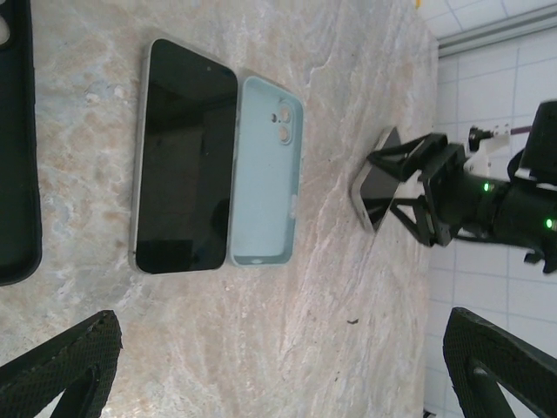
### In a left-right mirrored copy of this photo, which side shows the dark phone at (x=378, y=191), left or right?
Left

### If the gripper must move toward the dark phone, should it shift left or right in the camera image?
Right

